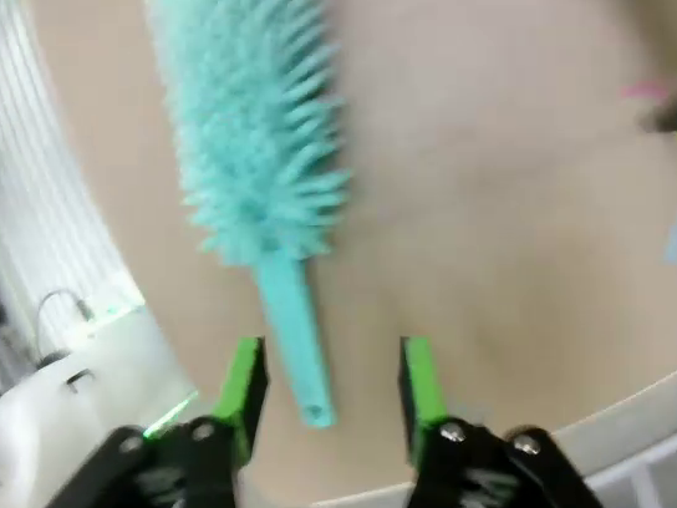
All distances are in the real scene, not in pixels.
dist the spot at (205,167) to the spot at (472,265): 182 mm.
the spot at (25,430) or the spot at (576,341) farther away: The spot at (25,430).
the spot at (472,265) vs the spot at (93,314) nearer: The spot at (472,265).
